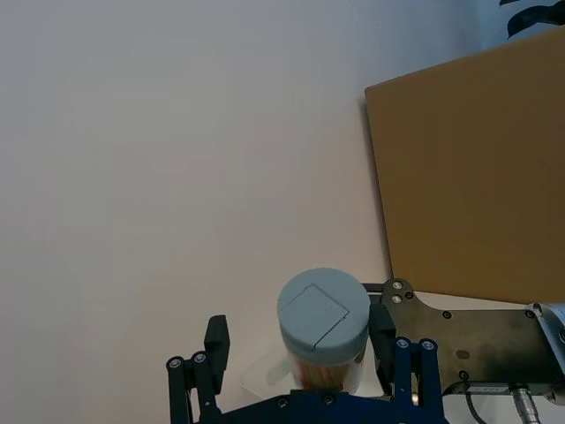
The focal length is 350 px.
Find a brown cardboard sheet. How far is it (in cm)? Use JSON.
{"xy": [468, 130], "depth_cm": 71.3}
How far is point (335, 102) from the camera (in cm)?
76.9
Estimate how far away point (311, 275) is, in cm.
19.7
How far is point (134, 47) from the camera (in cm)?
45.5
